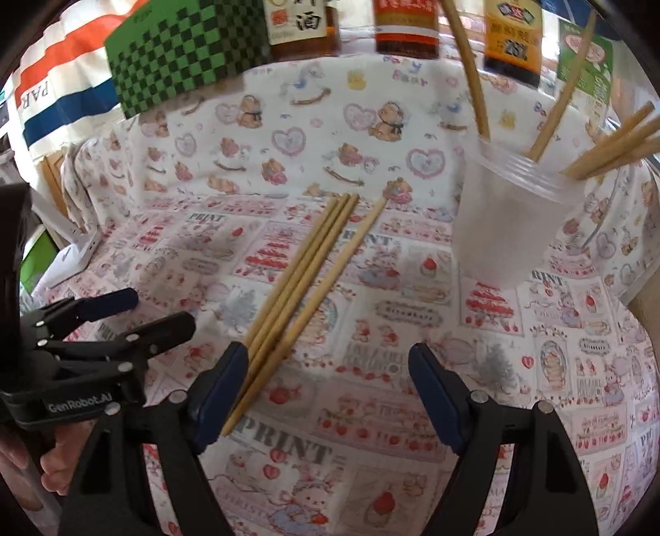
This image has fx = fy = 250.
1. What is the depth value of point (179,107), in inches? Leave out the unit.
7.7
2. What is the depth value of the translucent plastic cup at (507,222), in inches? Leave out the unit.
4.9
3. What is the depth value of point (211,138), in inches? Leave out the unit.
8.9
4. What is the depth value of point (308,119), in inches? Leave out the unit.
7.7
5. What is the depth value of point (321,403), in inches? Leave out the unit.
4.9
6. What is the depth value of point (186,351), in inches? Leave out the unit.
5.8
